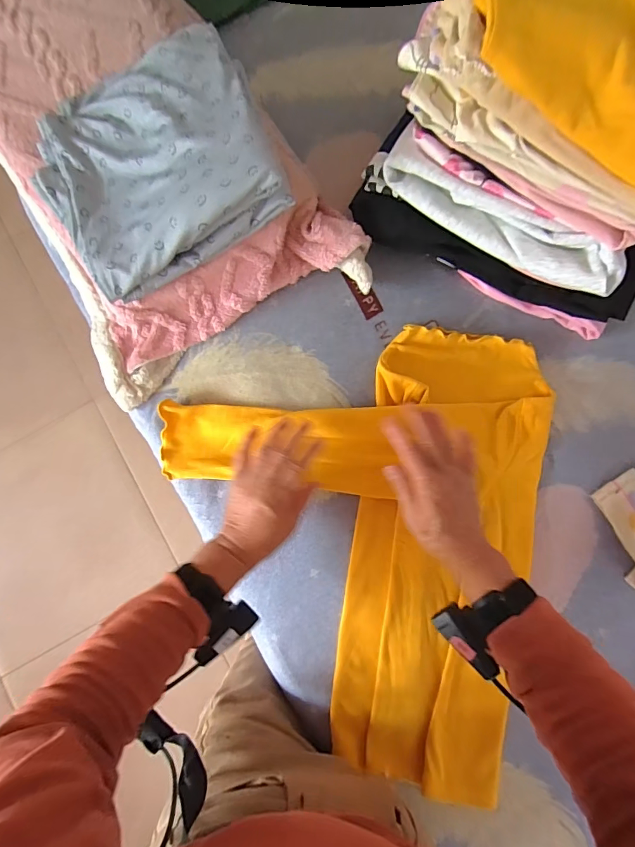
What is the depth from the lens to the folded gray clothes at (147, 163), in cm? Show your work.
Edges: (43, 201), (245, 77)
True span across the view ≈ 26.8 cm
Apparent span = √((245 - 43)² + (201 - 77)²) = 237 px
Focal length ≈ 410 px
Distance = focal length × true span / apparent span = 410 × 26.8 / 237 = 46.4 cm
